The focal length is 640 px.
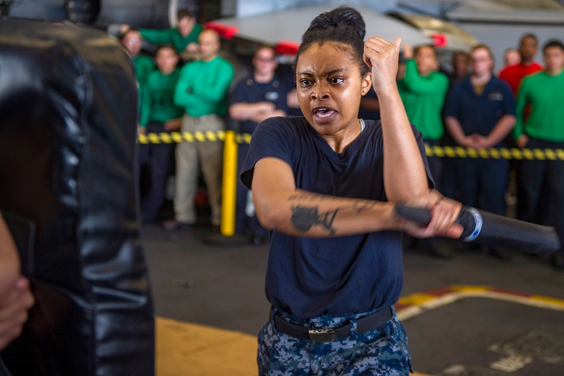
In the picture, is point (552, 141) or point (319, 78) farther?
point (552, 141)

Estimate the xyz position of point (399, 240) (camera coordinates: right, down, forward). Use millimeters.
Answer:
(338, 152, 1851)

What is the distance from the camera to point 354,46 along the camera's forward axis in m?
1.72

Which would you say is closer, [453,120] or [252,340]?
[252,340]

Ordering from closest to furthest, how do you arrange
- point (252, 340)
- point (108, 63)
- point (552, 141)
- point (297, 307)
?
1. point (108, 63)
2. point (297, 307)
3. point (252, 340)
4. point (552, 141)

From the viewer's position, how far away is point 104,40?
153cm

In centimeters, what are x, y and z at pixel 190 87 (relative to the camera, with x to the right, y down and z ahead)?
(-98, -107, 687)

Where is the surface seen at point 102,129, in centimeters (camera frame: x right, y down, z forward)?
(-41, -13, 146)

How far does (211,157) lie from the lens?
6973 millimetres

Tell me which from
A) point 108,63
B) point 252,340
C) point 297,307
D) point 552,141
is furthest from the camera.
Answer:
point 552,141

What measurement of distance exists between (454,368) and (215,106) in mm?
4117

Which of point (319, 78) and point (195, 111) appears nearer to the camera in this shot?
point (319, 78)

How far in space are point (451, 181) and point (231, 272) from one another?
2.65 meters

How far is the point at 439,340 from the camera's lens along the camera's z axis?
409cm

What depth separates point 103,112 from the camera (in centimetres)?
145

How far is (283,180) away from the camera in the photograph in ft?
5.29

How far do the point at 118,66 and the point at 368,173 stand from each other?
0.73 m

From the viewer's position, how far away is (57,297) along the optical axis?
1.46 m

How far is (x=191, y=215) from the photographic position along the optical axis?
284 inches

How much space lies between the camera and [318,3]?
10.8m

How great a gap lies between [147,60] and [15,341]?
6.42m

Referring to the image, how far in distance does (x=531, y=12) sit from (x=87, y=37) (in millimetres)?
14360

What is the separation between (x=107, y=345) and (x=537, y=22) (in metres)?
14.5
